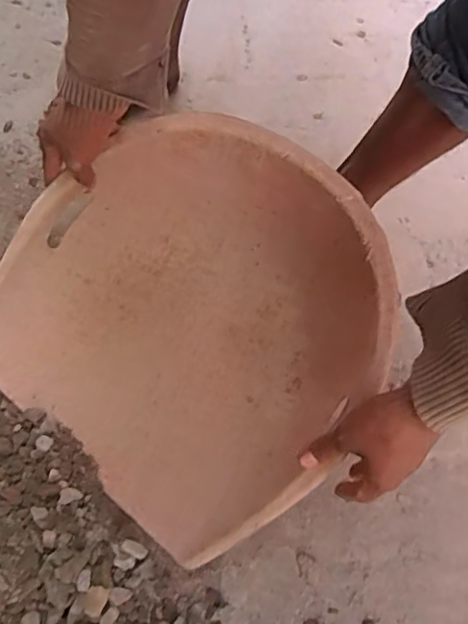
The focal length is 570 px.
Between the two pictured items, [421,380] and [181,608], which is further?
[181,608]

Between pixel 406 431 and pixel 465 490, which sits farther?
pixel 465 490

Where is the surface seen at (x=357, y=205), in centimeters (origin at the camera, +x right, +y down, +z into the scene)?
(12.6, -10.9, 59.5)

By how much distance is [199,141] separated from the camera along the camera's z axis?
65.3 cm

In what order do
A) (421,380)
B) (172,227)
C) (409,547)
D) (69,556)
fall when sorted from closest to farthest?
1. (421,380)
2. (69,556)
3. (409,547)
4. (172,227)

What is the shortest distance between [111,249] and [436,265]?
44.7cm

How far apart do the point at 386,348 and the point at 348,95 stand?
0.55 m

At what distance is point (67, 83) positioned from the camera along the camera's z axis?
522mm

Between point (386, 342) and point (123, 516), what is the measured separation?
331 mm

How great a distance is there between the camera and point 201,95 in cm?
93.7

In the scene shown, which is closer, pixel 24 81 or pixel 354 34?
pixel 24 81

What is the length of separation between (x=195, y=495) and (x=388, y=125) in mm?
454

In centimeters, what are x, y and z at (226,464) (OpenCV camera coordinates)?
(-0.9, 17.1, 62.9)

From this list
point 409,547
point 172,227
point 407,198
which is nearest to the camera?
point 409,547

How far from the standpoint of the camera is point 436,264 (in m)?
0.81

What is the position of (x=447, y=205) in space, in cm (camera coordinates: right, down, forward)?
(31.2, -15.6, 85.9)

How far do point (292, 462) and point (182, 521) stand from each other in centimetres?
13.5

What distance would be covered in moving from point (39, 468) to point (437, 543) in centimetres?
44.2

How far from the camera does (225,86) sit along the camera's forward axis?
934 millimetres

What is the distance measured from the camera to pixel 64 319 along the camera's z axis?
687 millimetres

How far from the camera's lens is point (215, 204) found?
2.388ft

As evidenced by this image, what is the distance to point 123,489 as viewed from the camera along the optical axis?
613 millimetres

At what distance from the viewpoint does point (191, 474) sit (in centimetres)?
62.3
